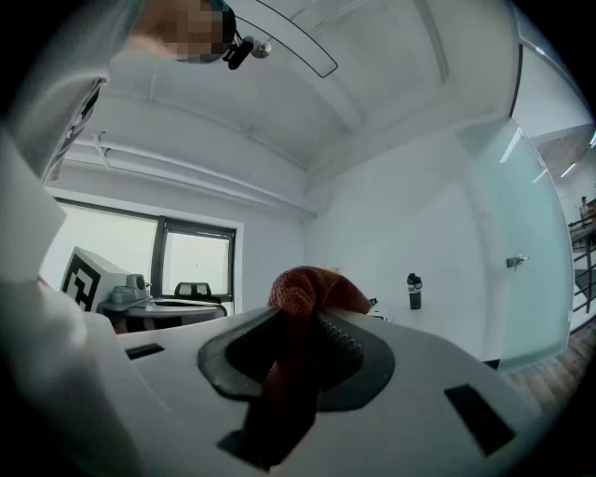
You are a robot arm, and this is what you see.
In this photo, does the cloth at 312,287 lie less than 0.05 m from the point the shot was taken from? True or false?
False
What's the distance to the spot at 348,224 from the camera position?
1.79 m
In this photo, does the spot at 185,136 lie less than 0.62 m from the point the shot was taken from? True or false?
False
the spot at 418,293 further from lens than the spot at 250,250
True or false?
False
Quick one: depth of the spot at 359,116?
1.73 m
